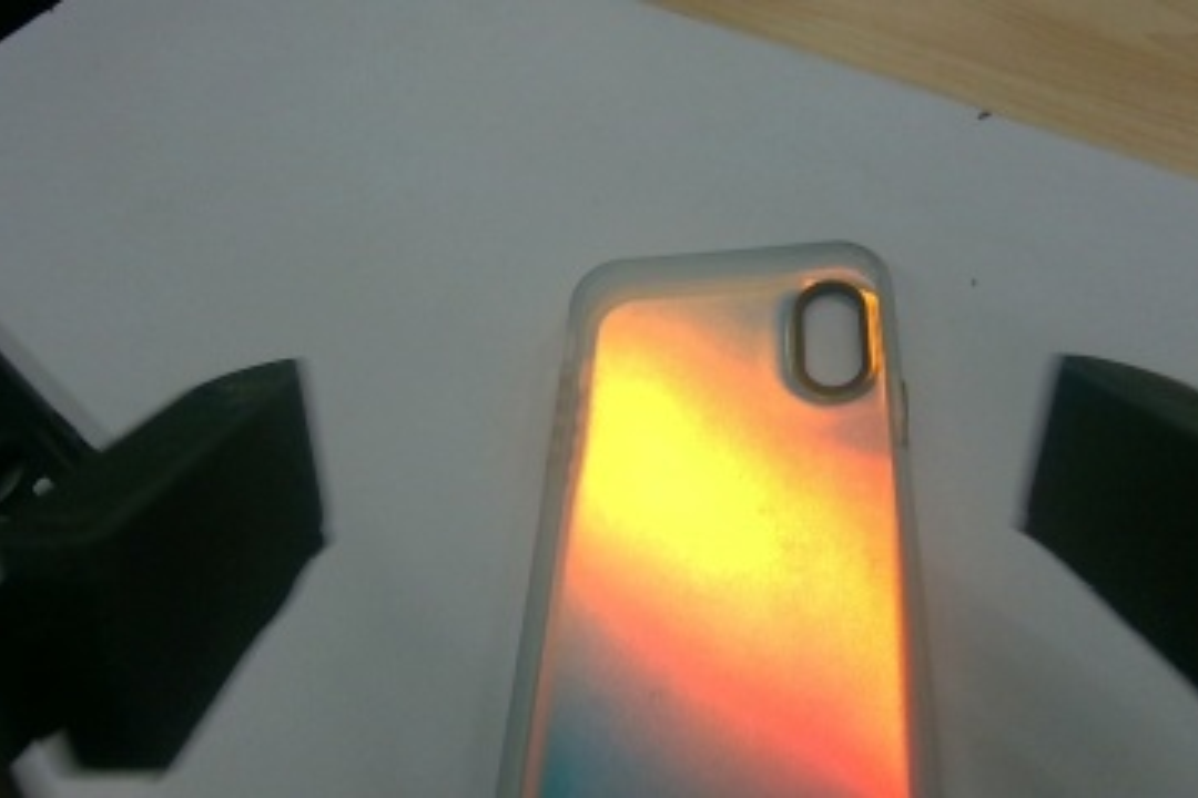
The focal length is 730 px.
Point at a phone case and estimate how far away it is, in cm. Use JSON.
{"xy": [717, 676], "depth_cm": 13.7}
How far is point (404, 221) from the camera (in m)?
0.220
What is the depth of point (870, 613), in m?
0.136
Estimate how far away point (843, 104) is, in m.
0.205
